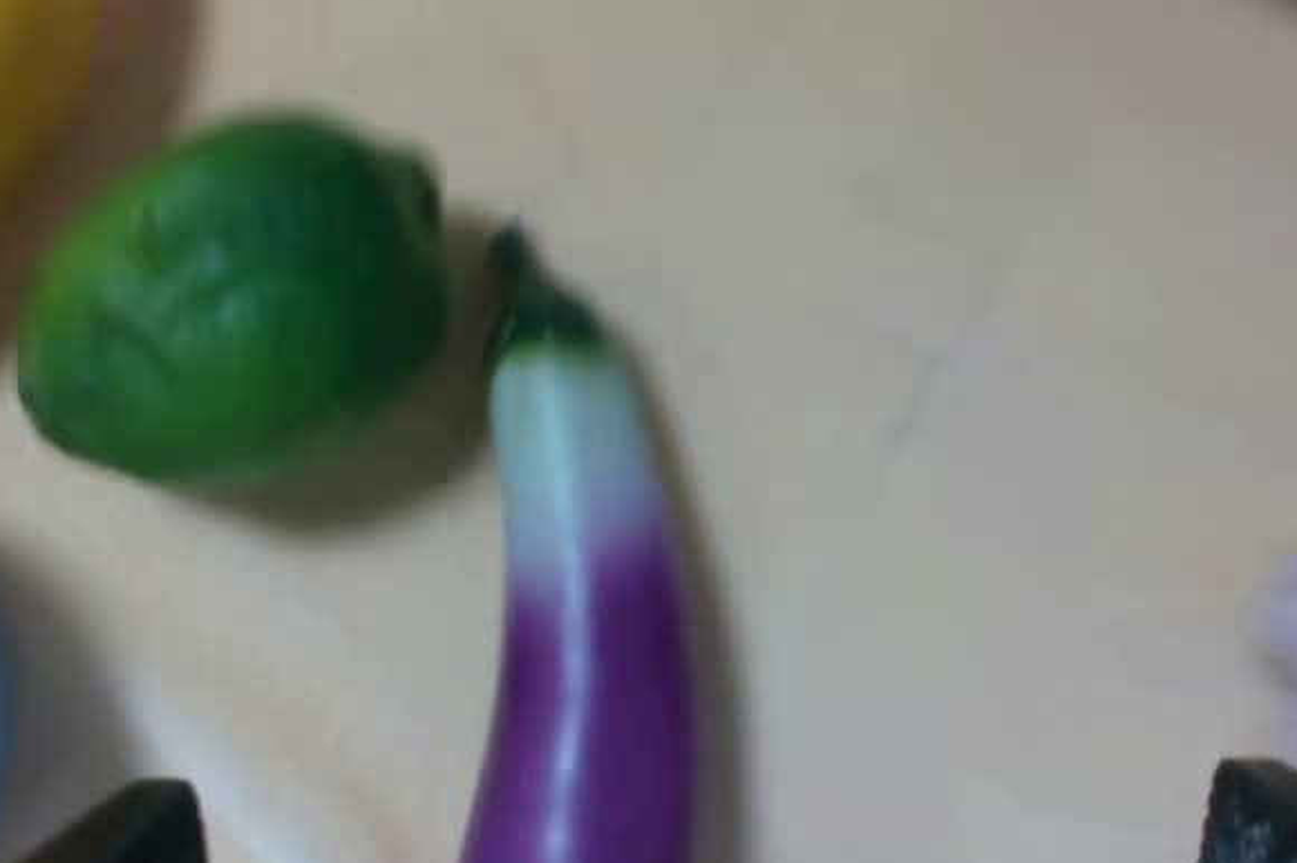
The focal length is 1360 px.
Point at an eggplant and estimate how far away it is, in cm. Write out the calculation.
Location: (562, 723)
Edges: (500, 665), (692, 681)
Size in pixels = sqrt((692 - 500)^2 + (681 - 665)^2) = 193 px
True size ≈ 3.7 cm
Distance from the camera = focal length * true size / size in pixels = 1360 * 3.7 / 193 = 26.1 cm
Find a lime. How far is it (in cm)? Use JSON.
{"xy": [233, 291], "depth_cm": 23.7}
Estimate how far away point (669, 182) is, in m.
0.296
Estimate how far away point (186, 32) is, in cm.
29.3
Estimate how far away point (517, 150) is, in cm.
29.5
